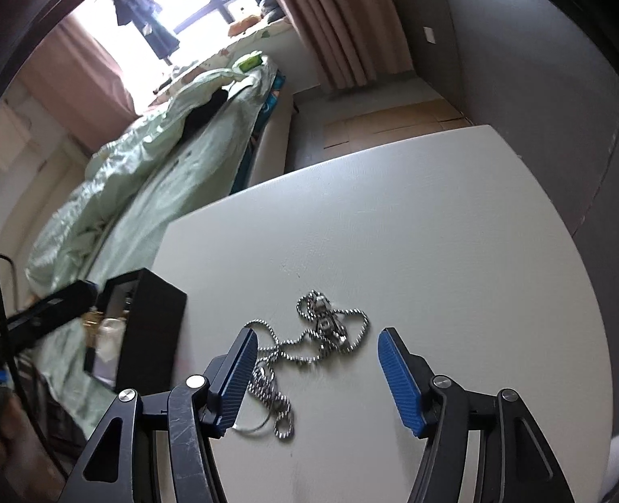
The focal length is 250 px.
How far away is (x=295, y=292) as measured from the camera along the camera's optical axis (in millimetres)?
179

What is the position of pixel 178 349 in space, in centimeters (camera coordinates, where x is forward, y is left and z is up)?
(19.7, 12.4, -8.9)

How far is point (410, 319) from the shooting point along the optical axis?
13.4cm

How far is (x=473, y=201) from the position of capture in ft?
0.50

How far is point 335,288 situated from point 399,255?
0.161ft

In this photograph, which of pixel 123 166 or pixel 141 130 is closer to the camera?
pixel 123 166

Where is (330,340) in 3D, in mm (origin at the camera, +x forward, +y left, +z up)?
(147, -13, -55)

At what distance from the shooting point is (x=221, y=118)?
604 millimetres

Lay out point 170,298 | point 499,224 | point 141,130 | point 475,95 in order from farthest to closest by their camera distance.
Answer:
1. point 141,130
2. point 475,95
3. point 170,298
4. point 499,224

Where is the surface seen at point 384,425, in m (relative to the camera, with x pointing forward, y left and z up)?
(0.106, -0.041, -0.093)

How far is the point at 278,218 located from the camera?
230 millimetres

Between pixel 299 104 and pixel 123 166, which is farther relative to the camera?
pixel 299 104

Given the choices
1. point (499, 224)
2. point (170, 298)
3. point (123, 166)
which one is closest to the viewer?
point (499, 224)

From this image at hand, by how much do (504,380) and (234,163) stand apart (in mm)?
628

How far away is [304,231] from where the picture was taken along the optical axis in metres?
0.21

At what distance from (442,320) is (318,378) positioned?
0.08 m

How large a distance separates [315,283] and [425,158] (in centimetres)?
14.7

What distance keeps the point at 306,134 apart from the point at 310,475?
1.36 metres

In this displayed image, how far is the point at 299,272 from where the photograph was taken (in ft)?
0.61

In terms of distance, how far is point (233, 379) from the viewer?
0.08 metres

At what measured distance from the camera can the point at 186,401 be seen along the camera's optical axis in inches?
2.43

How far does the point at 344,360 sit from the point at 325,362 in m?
0.01
